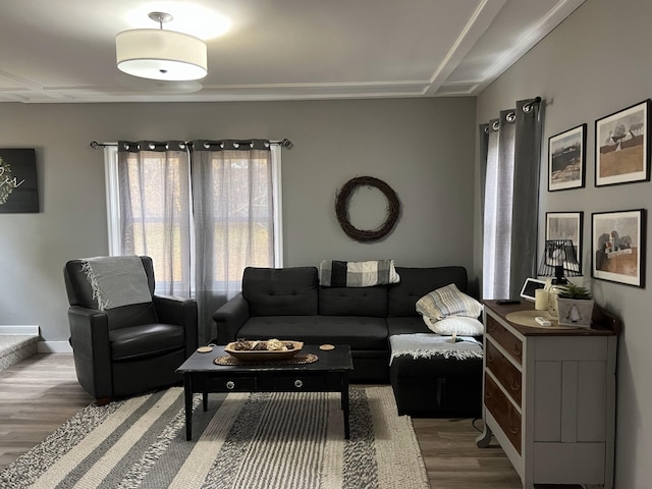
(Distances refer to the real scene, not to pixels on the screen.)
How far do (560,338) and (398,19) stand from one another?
194cm

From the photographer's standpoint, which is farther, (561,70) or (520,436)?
(561,70)

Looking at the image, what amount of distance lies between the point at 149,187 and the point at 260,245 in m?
1.19

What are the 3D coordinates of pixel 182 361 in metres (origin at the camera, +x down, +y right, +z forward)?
(0.93, -1.14, 3.98)

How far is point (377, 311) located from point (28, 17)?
10.7ft

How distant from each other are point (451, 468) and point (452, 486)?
18 centimetres

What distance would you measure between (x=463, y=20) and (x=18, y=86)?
144 inches

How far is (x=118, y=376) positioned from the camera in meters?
3.64

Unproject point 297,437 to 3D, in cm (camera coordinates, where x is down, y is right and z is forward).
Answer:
(118, -17, 305)

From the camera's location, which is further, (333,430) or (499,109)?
(499,109)

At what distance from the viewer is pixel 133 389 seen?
372cm

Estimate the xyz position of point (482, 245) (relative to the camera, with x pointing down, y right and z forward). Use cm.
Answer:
(0, 135, 433)

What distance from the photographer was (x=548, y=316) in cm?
248

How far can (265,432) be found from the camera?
10.3 ft

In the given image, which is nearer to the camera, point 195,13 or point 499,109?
point 195,13

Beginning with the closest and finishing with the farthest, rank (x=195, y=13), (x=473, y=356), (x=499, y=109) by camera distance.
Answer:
(x=195, y=13) → (x=473, y=356) → (x=499, y=109)

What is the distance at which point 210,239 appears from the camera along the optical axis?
4.71 metres

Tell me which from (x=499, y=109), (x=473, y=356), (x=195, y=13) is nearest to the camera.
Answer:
(x=195, y=13)

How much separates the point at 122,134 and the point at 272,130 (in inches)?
57.0

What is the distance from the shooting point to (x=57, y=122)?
190 inches

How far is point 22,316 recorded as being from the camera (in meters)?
4.95

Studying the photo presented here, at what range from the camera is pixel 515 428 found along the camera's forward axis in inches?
93.0

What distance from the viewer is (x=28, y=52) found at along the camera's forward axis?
11.1 feet
